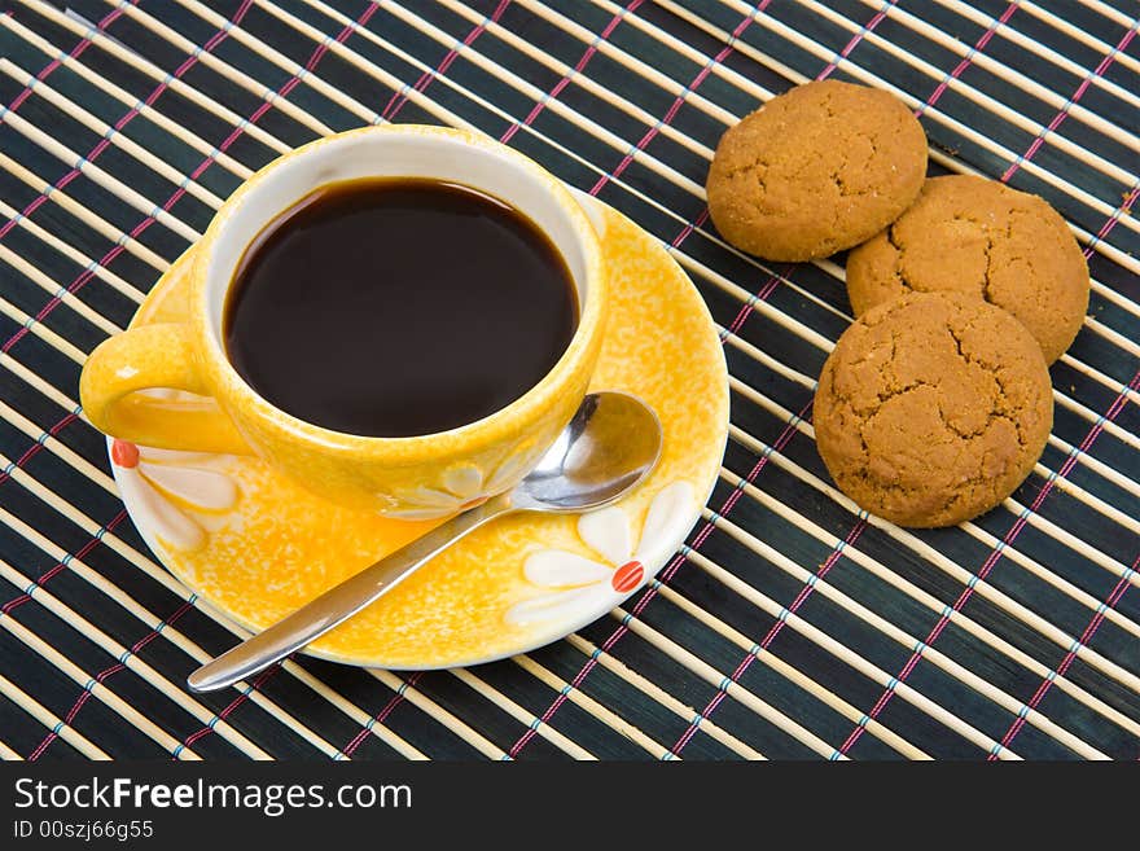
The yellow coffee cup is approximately 8.5 cm in width.
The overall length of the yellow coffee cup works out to 12.1 cm.
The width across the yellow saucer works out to 13.7 cm.
